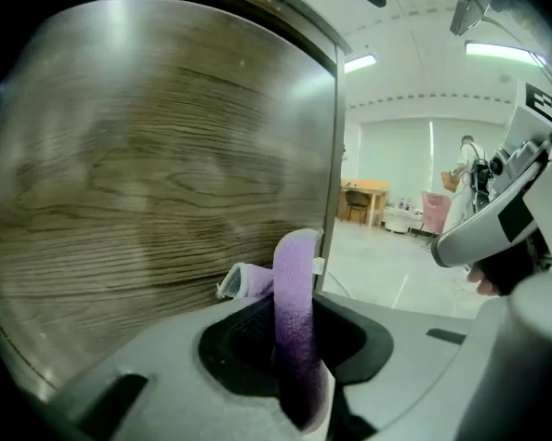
The depth of pixel (256, 144) is 93 millimetres.
Comparing pixel (385, 163) and pixel (209, 220), the more distant object is pixel (385, 163).
From the viewpoint of this photo, pixel (311, 207) is 139 millimetres away.
The depth at pixel (377, 161) is 2749 millimetres.
